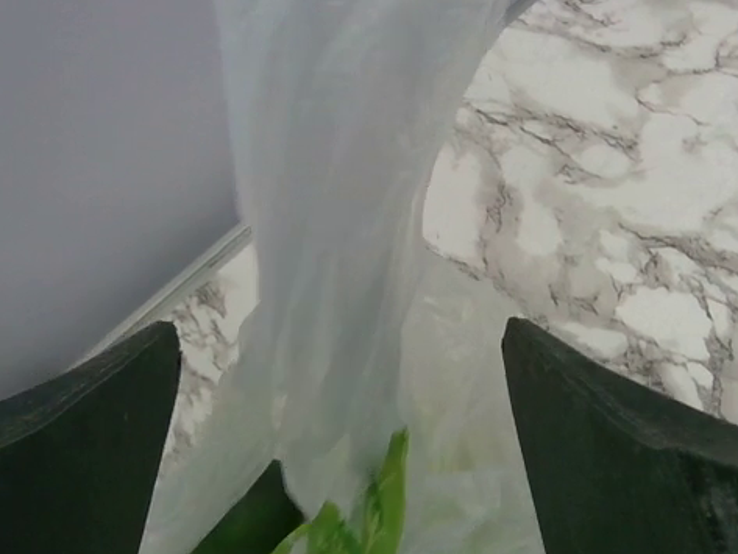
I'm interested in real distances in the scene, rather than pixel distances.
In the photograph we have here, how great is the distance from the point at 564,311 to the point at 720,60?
23.0 cm

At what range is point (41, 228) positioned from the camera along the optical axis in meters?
0.452

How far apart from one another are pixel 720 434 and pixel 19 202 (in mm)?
461

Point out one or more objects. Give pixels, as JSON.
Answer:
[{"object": "dark green fruit", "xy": [237, 529]}, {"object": "thin column", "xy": [345, 110]}, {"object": "green leaf", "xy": [372, 523]}]

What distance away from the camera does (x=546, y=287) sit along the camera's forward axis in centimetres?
41.5

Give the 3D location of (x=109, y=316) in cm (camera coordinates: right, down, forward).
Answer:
(-23.2, 3.5, 54.6)

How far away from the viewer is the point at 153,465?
0.130 m

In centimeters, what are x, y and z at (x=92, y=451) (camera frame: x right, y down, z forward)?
(-4.6, 2.9, 10.1)

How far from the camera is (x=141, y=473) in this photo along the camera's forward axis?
123mm

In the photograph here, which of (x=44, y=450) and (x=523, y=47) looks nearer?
(x=44, y=450)

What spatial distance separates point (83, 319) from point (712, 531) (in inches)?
21.60

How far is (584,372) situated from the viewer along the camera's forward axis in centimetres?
10.5

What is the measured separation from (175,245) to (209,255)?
0.108 ft

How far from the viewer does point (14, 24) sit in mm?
354

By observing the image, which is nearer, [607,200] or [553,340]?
[553,340]

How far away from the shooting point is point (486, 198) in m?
0.458

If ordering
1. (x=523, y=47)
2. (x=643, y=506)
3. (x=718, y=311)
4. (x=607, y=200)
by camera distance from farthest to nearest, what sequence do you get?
(x=523, y=47), (x=607, y=200), (x=718, y=311), (x=643, y=506)

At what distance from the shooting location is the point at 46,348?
20.87 inches
